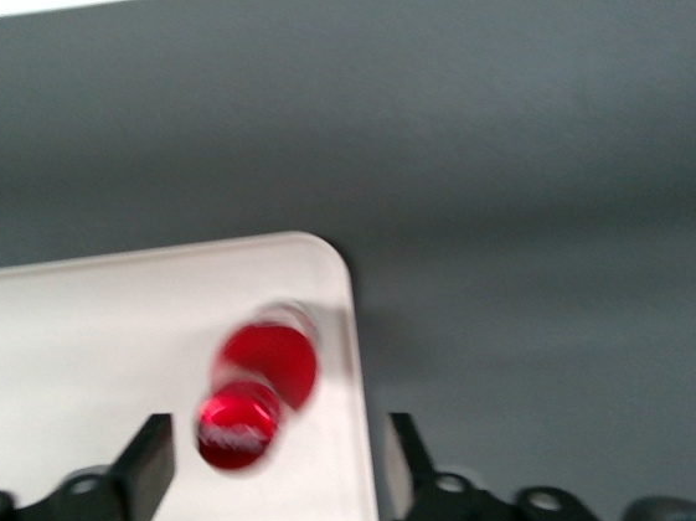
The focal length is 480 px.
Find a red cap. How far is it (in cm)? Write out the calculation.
Position in the image: (240, 416)
Opposite edges: (238, 381), (238, 468)
Span in pixels = 468 - 381 = 87 px
True span ~ 2.8 cm
Distance = focal length * true span / span in pixels = 480 * 2.8 / 87 = 15.4 cm
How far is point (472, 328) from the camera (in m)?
0.331
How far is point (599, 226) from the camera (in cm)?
33.0
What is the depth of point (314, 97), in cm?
33.0
